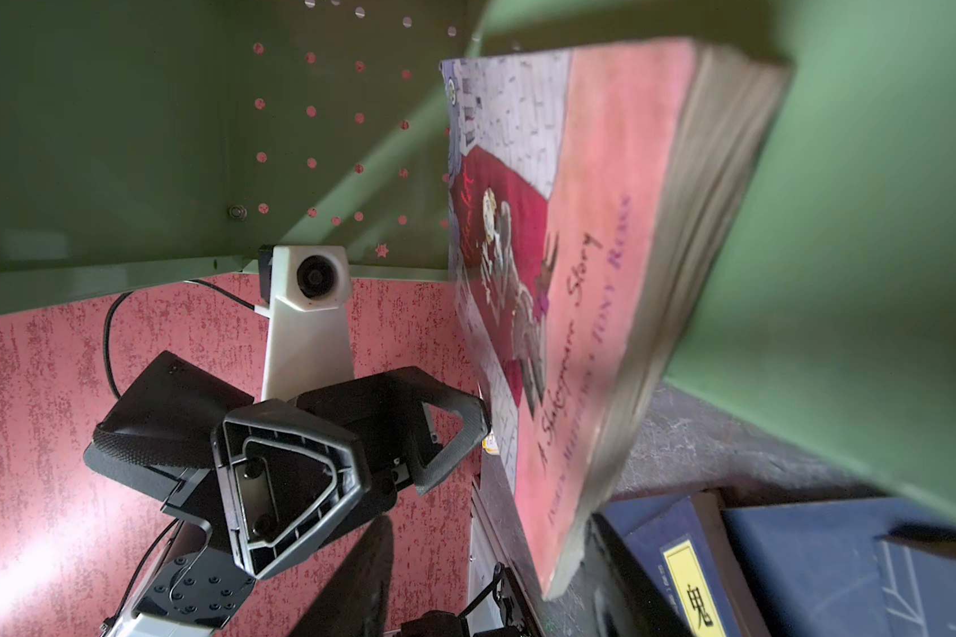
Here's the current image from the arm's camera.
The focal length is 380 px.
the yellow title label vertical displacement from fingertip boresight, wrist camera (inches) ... down: 4
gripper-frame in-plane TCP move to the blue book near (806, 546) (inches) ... right: 5, down: 2
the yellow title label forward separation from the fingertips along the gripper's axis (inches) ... 2
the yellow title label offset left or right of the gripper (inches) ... right: 4
